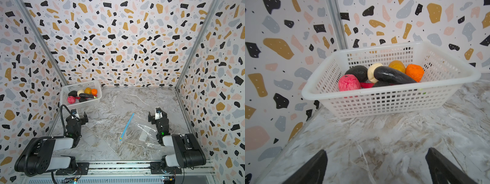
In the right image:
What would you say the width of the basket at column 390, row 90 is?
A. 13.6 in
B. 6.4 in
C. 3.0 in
A. 13.6 in
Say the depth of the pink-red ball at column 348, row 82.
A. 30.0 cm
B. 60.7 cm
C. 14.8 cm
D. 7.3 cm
A. 30.0 cm
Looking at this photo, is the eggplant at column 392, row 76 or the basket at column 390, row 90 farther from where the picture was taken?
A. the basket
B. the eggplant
B. the eggplant
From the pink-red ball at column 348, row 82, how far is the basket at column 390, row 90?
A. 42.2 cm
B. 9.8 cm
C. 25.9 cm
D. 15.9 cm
D. 15.9 cm
